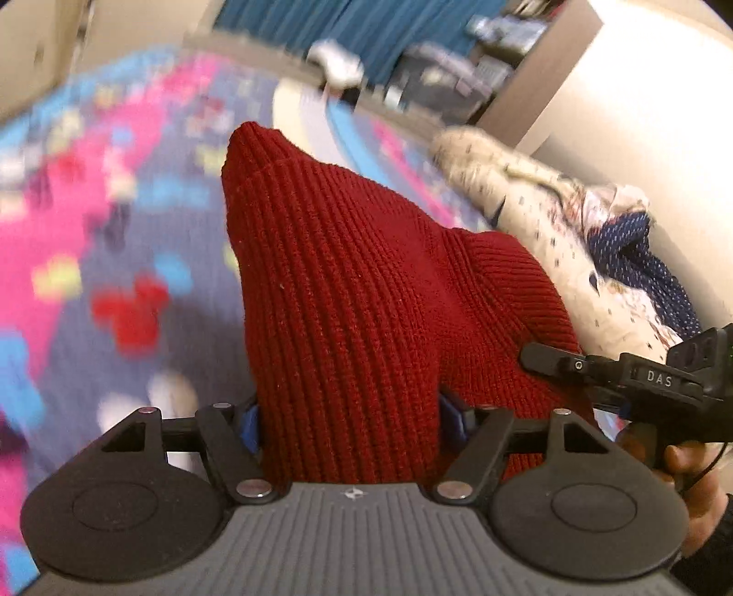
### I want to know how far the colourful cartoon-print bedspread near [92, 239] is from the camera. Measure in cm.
Roughly 22.9 cm

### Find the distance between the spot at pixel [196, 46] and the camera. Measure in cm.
Roughly 123.8 cm

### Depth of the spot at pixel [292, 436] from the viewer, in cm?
Roughly 9.7 cm

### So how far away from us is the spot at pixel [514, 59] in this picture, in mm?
Roughly 1788 mm

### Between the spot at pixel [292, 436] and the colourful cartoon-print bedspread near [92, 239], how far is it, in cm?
Roughly 26.9 cm

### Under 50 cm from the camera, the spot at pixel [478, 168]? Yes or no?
No

